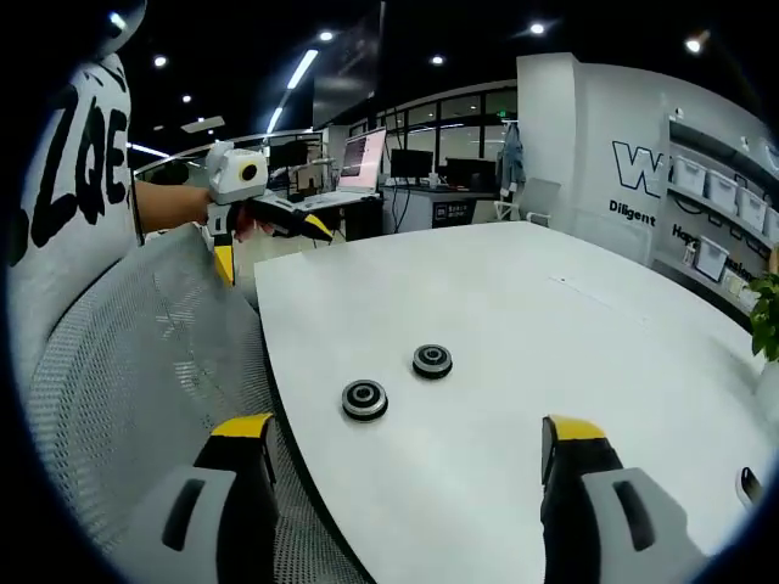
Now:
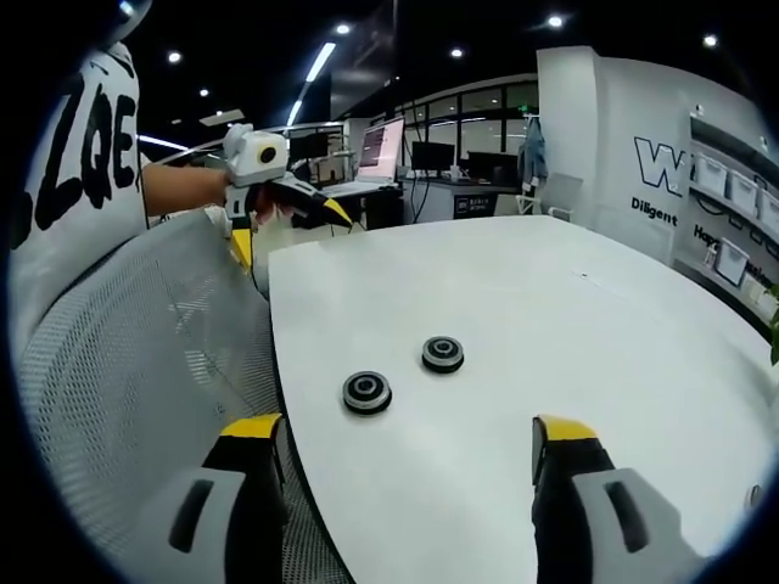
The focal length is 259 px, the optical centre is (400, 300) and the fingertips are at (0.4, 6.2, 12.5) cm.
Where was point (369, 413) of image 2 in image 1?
[367, 419]
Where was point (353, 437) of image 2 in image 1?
[354, 442]
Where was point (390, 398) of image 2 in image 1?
[386, 404]
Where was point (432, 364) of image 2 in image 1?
[423, 370]
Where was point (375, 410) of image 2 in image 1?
[373, 416]
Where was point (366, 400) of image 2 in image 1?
[365, 407]
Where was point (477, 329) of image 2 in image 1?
[463, 335]
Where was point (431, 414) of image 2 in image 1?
[425, 417]
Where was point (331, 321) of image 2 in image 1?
[322, 332]
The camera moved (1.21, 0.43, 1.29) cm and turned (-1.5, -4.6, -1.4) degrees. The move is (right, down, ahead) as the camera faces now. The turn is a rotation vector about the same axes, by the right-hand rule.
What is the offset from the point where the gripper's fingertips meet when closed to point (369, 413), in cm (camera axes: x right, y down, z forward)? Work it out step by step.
In image 1: (367, 419)
Lens distortion: small
Without the rotation = (367, 419) rotated by (1.5, 4.6, 1.4) degrees = (385, 409)
Shift in x = 385 − 369 = 16 px
Pixels from centre = 385 − 400 = -15 px
Depth = (focal length × move right − pixels from centre × move ahead) ÷ shift = (259 × 1.21 − (-15) × 1.29) ÷ 16 = (313.39 − (-19.35)) ÷ 16 = 332.74 ÷ 16 = 20.8 cm
Right of the camera ≈ -2.7 cm
Down from the camera ≈ 9.8 cm
Offset = (right, down, depth) − fingertips = (-2.7, 9.8, 20.8) − (0.4, 6.2, 12.5) = (-3.1, 3.6, 8.3) cm
Between the fingers? no
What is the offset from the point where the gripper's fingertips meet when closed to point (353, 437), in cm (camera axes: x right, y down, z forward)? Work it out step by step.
In image 1: (354, 442)
Lens distortion: significant, but it mostly cancels in the depth
Without the rotation = (354, 442) rotated by (1.5, 4.6, 1.4) degrees = (372, 431)
Shift in x = 372 − 353 = 19 px
Pixels from centre = 372 − 400 = -28 px
Depth = (focal length × move right − pixels from centre × move ahead) ÷ shift = (259 × 1.21 − (-28) × 1.29) ÷ 19 = (313.39 − (-36.12)) ÷ 19 = 349.51 ÷ 19 = 18.4 cm
Right of the camera ≈ -3.8 cm
Down from the camera ≈ 11.0 cm
Offset = (right, down, depth) − fingertips = (-3.8, 11.0, 18.4) − (0.4, 6.2, 12.5) = (-4.2, 4.8, 5.9) cm
Between the fingers? no
